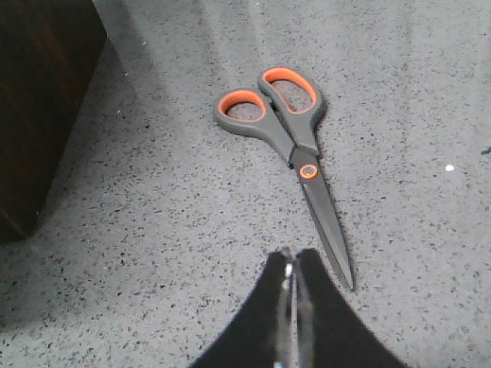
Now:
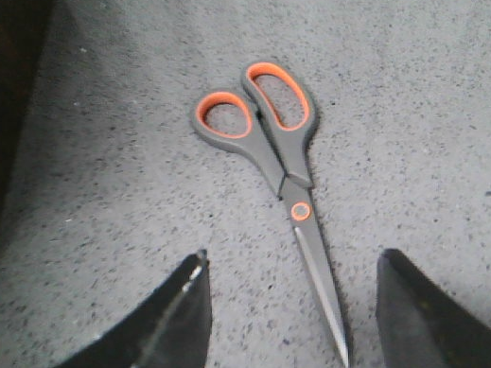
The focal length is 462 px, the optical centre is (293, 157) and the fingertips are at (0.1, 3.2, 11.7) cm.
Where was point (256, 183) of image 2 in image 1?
[270, 157]
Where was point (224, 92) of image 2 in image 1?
[242, 90]
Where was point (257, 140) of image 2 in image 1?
[271, 123]
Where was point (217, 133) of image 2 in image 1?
[235, 120]
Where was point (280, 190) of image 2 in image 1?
[290, 158]
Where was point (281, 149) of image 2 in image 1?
[291, 128]
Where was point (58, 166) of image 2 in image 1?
[99, 156]
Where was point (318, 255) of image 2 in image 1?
[325, 206]
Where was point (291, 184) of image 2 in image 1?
[301, 153]
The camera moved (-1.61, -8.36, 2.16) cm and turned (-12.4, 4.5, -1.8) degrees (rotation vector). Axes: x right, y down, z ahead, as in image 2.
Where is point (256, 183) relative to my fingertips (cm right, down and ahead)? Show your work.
Match in image 1: (270, 157)
Lens distortion: small
With the camera's turn undone = (270, 157) rotated by (12.4, -4.5, 1.8) degrees = (234, 54)
Shift in y = 54 - 183 = -129 px
Pixels from centre = 54 - 157 = -103 px
Depth = (focal length * move down - pixels from centre * move ahead) / shift = (462 * (-8.36) - (-103) * 2.16) / (-129) = (-3862.32 - (-222.48)) / (-129) = -3639.84 / (-129) = 28.2 cm
Right of the camera = (x - centre x) * depth / focal length = (256 - 293) * 28.2 / 462 = -2.3 cm
Down from the camera = (y - centre y) * depth / focal length = (183 - 157) * 28.2 / 462 = 1.6 cm
From the fingertips = (right, down, depth) - fingertips = (-2.3, 1.6, 28.2) - (0.1, 3.2, 11.7) = (-2.4, -1.6, 16.5) cm
Between the fingers? no
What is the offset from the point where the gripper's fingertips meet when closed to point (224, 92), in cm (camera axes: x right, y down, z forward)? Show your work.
Match in image 1: (242, 90)
Lens distortion: small
With the camera's turn undone = (242, 90) rotated by (12.4, -4.5, 1.8) degrees = (205, -21)
Shift in y = -21 - 92 = -113 px
Pixels from centre = -21 - 157 = -178 px
Depth = (focal length * move down - pixels from centre * move ahead) / shift = (462 * (-8.36) - (-178) * 2.16) / (-113) = (-3862.32 - (-384.48)) / (-113) = -3477.84 / (-113) = 30.8 cm
Right of the camera = (x - centre x) * depth / focal length = (224 - 293) * 30.8 / 462 = -4.6 cm
Down from the camera = (y - centre y) * depth / focal length = (92 - 157) * 30.8 / 462 = -4.3 cm
From the fingertips = (right, down, depth) - fingertips = (-4.6, -4.3, 30.8) - (0.1, 3.2, 11.7) = (-4.7, -7.5, 19.1) cm
Between the fingers? no
